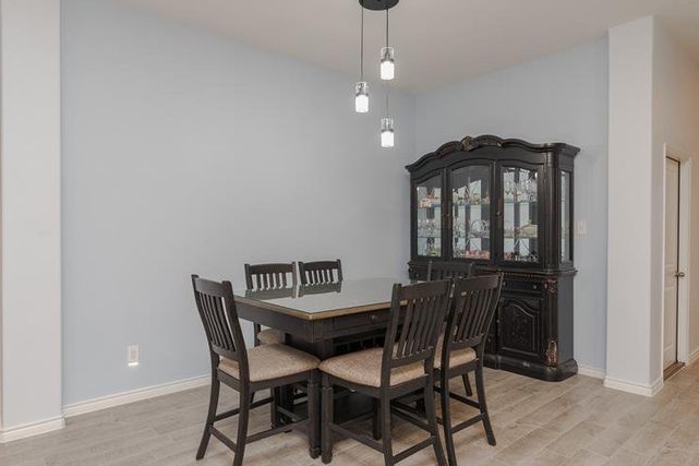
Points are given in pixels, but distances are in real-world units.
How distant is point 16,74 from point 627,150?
4.21 m

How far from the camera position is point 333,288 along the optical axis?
316cm

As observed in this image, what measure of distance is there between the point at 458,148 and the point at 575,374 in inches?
88.4

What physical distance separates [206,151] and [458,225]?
2.45 meters

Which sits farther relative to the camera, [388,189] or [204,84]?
[388,189]

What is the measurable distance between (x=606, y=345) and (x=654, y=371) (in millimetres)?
356

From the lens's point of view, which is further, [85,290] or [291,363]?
[85,290]

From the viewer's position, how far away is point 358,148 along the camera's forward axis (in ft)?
15.9

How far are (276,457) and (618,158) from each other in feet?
10.8

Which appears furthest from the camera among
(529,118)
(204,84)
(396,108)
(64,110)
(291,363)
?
(396,108)

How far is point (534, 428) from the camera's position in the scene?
2.91 m

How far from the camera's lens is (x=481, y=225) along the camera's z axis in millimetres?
4412

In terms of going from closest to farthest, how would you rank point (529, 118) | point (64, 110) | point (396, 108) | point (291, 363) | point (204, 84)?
point (291, 363) → point (64, 110) → point (204, 84) → point (529, 118) → point (396, 108)

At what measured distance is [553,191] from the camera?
3886 mm

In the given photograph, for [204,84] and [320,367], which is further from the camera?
[204,84]

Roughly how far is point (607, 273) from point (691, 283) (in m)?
1.39

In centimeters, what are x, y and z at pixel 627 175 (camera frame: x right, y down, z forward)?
(214, -45, 363)

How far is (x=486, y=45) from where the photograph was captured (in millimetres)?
4037

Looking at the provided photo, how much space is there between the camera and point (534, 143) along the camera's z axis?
4346 mm

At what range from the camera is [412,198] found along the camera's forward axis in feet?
16.6

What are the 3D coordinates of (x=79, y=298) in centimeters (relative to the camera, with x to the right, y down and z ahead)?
(-180, 44, 308)

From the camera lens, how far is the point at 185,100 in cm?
357

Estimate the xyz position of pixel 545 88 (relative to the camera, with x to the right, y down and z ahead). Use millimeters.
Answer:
(1791, -1316, 4301)
